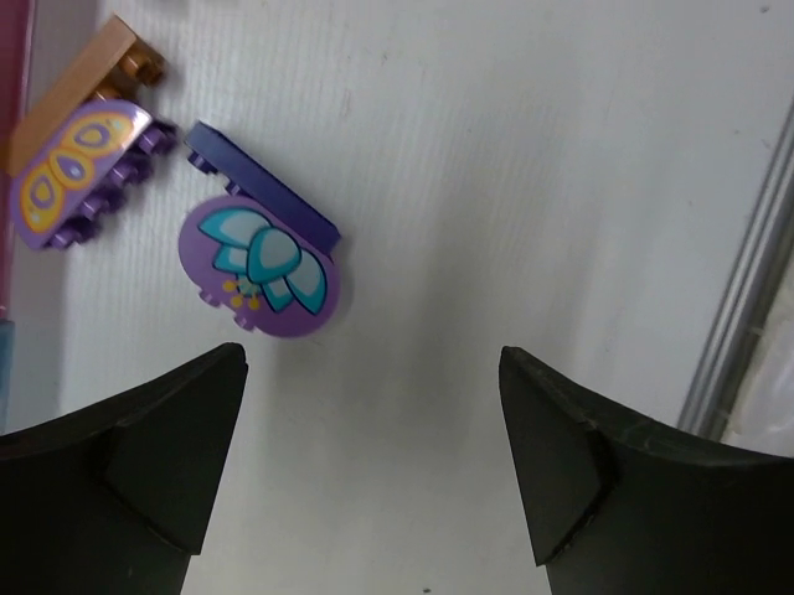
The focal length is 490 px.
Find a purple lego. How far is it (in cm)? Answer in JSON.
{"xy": [101, 154], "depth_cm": 16.3}
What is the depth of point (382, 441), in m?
0.242
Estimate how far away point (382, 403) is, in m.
0.236
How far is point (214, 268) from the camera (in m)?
0.178
